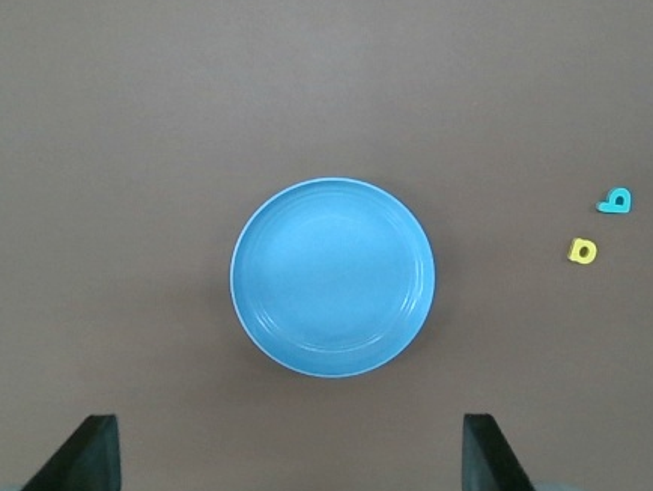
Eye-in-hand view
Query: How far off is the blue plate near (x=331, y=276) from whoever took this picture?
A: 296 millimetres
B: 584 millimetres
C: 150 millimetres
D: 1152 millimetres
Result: B: 584 millimetres
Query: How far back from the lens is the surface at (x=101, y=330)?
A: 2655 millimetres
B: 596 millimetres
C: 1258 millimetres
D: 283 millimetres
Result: B: 596 millimetres
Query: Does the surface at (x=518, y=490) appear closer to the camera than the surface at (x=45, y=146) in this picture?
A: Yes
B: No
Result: A: Yes
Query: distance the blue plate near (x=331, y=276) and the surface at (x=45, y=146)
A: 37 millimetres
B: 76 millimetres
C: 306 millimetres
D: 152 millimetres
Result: C: 306 millimetres
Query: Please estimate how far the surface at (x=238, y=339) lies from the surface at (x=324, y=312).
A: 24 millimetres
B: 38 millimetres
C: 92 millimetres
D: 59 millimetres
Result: C: 92 millimetres
